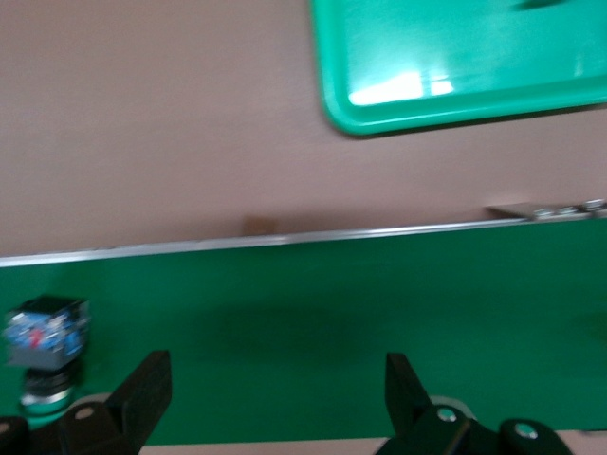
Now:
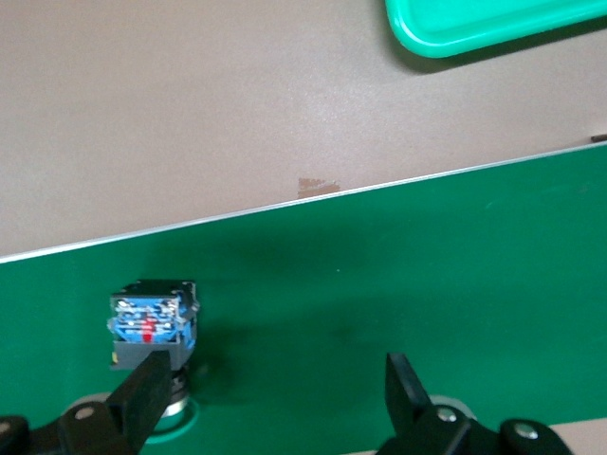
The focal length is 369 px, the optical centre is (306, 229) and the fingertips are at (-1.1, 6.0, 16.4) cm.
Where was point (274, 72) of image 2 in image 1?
[224, 126]
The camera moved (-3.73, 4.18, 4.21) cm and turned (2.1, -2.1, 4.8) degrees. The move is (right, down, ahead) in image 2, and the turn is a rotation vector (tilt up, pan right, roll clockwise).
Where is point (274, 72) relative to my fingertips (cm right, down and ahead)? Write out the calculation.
In image 1: (224, 126)
Lens distortion: small
With the camera's turn undone = (224, 126) rotated by (-2.1, 2.1, -4.8) degrees = (231, 148)
Disparity in y = 148 - 72 = 76 px
Pixels from centre = 148 - 229 = -81 px
Depth = (focal length * move down - pixels from centre * move ahead) / disparity = (369 * 4.18 - (-81) * 4.21) / 76 = (1542.42 - (-341.01)) / 76 = 1883.43 / 76 = 24.8 cm
Right of the camera = (x - centre x) * depth / focal length = (274 - 306) * 24.8 / 369 = -2.2 cm
Down from the camera = (y - centre y) * depth / focal length = (72 - 229) * 24.8 / 369 = -10.6 cm
Offset = (right, down, depth) - fingertips = (-2.2, -10.6, 24.8) - (-1.1, 6.0, 16.4) = (-1.1, -16.6, 8.4) cm
Between the fingers? no
